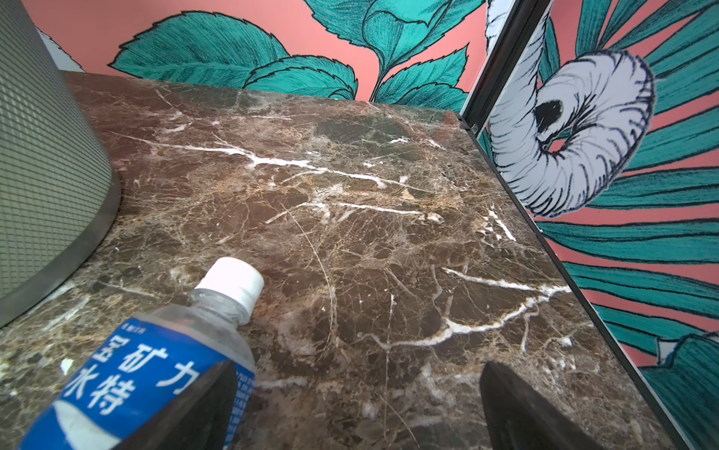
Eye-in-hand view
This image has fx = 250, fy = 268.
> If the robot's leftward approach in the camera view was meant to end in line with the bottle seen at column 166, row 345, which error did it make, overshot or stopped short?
Stopped short.
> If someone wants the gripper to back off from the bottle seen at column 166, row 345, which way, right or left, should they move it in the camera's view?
Right.
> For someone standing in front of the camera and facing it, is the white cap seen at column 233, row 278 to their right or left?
Right.
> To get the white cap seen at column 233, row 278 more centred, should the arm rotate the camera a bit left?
Yes.
